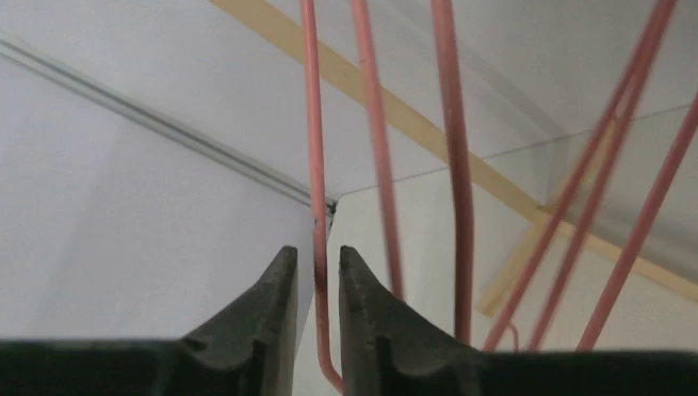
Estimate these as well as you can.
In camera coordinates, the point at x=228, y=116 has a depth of 771mm.
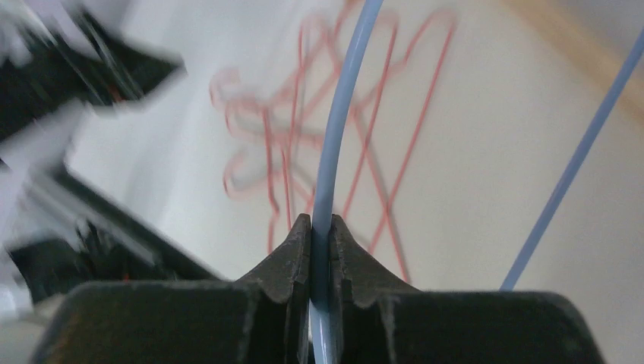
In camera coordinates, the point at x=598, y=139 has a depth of 336mm.
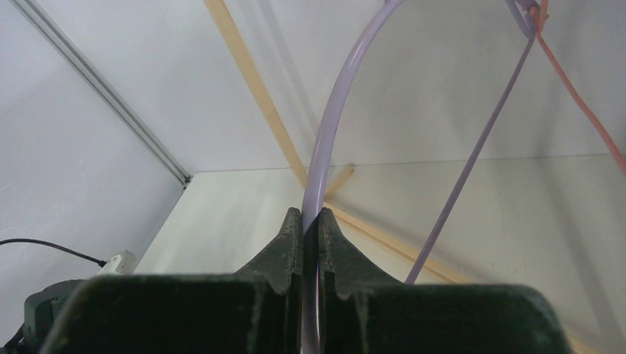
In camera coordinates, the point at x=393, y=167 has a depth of 792mm.
